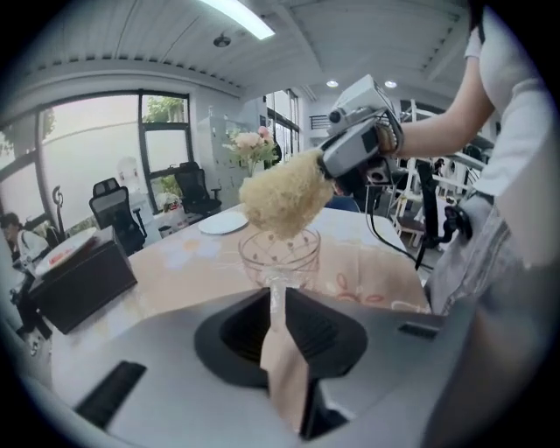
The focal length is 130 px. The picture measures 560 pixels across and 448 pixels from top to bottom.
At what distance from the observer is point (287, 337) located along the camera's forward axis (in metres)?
0.122

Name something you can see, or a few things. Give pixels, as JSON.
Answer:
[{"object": "clear patterned glass cup", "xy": [281, 252]}]

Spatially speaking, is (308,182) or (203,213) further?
(203,213)

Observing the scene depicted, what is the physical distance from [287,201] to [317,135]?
20.045 ft

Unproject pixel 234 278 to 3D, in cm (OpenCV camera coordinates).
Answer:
(-7.1, 9.1, 20.2)

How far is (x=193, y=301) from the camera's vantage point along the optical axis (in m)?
0.156

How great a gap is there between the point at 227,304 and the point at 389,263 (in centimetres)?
28.8

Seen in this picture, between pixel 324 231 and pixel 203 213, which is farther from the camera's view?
pixel 203 213

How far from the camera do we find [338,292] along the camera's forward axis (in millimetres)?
170

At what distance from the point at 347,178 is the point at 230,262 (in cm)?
23.4

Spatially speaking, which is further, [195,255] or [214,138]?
[214,138]

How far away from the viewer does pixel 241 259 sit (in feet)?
0.805

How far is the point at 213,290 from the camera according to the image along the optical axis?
178 mm

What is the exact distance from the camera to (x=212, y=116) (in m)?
1.673

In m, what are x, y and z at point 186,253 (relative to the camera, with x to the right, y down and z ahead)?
(-0.203, 0.067, 0.258)

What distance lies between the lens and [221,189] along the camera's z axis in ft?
7.097

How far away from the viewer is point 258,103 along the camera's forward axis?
2.821m

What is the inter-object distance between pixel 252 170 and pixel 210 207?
1734 mm
